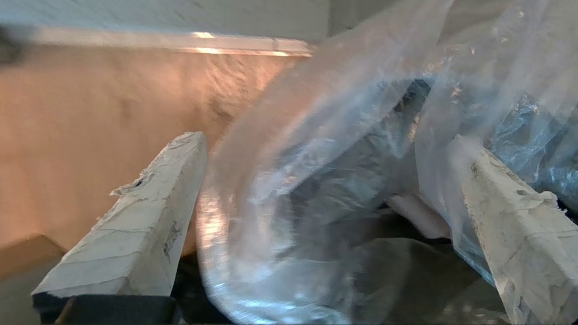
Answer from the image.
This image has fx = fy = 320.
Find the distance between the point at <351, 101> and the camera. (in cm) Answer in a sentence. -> Seen from the camera, the point at <351, 101> lies at a depth of 15.2 cm.
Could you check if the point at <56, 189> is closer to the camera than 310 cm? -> yes
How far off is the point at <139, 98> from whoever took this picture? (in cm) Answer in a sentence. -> The z-distance from the camera to the point at <139, 98> is 82.2 cm.
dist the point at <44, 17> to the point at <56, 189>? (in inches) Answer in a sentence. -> Measured point to point, the point at <44, 17> and the point at <56, 189> are 53.3 in apart.
